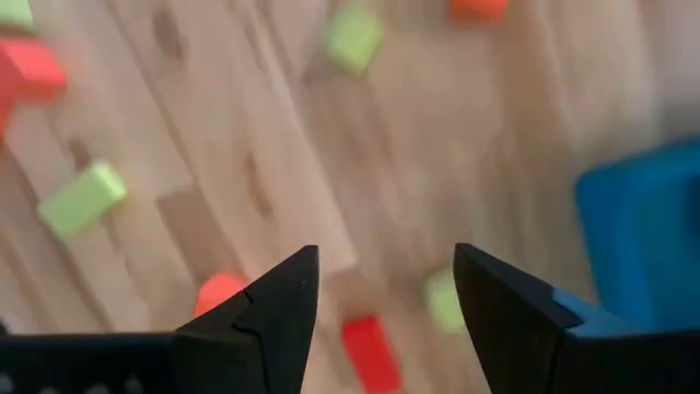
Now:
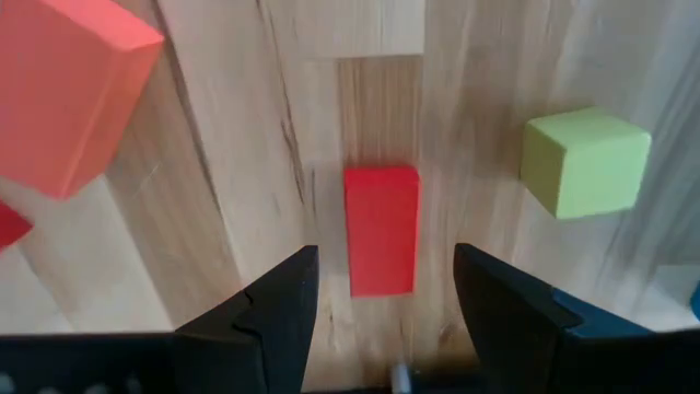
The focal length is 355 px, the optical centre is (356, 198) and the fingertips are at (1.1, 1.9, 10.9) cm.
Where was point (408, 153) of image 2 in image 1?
[371, 307]
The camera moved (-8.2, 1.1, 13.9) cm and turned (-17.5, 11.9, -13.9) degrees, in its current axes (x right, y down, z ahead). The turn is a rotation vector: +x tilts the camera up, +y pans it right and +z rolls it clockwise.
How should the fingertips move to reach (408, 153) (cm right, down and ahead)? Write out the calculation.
In image 1: (371, 307)
Lens distortion: small
With the camera's turn undone = (371, 307) rotated by (17.5, -11.9, 13.9) degrees = (285, 188)
Parallax in x = 285 - 408 = -123 px
Pixels from centre = 285 - 356 = -71 px
Depth = (focal length * move right - pixels from centre * move ahead) / parallax = (355 * (-8.2) - (-71) * 13.9) / (-123) = (-2911 - (-986.9)) / (-123) = -1924.1 / (-123) = 15.6 cm
Right of the camera = (x - centre x) * depth / focal length = (408 - 356) * 15.6 / 355 = 2.3 cm
Down from the camera = (y - centre y) * depth / focal length = (153 - 198) * 15.6 / 355 = -2.0 cm
From the fingertips = (right, down, depth) - fingertips = (2.3, -2.0, 15.6) - (1.1, 1.9, 10.9) = (1.2, -3.9, 4.7) cm
Is that point where the fingertips would close? no
